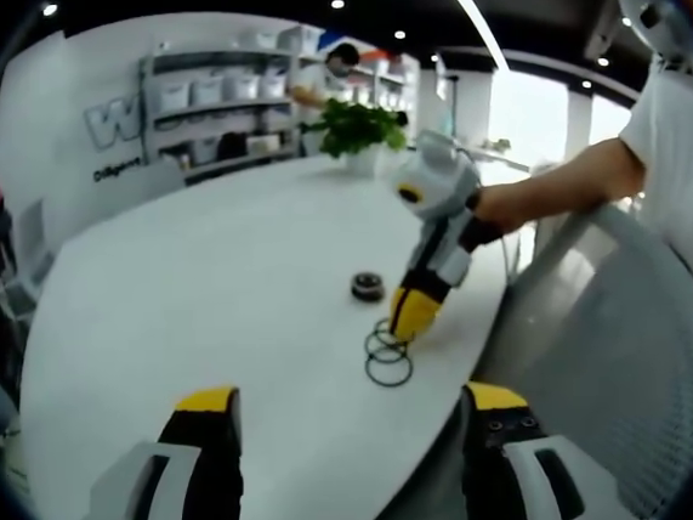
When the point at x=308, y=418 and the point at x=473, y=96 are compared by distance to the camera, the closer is the point at x=308, y=418.
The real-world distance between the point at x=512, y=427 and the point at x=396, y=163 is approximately 52.5 inches.
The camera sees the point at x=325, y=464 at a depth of 5.7 inches.
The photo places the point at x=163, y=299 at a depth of 11.9 inches.
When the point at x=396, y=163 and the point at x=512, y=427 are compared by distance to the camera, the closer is the point at x=512, y=427.
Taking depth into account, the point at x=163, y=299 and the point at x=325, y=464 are 12.2 inches apart.
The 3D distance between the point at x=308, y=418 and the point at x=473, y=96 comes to 220.8 inches.
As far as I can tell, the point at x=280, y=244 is 17.5 inches from the camera.
